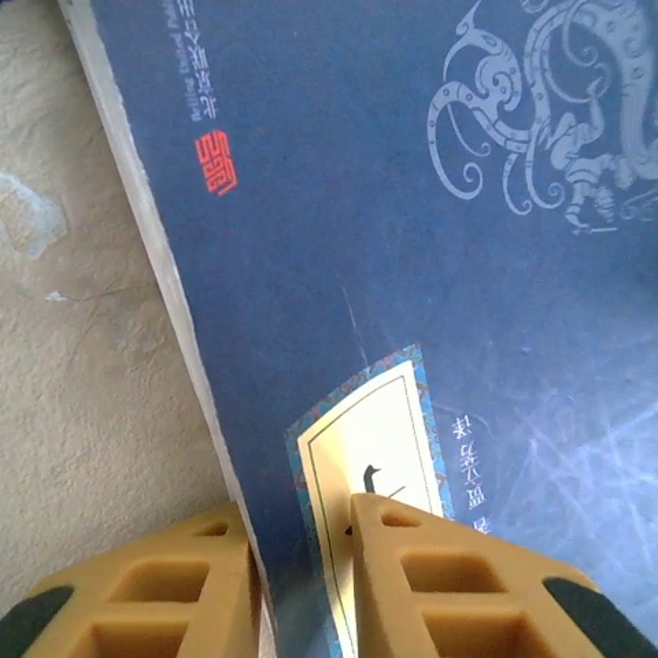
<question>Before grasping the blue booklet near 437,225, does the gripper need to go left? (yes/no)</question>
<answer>no</answer>
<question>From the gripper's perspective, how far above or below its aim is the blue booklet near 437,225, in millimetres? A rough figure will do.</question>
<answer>45 up</answer>
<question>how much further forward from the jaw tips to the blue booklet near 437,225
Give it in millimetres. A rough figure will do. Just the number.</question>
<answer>28</answer>
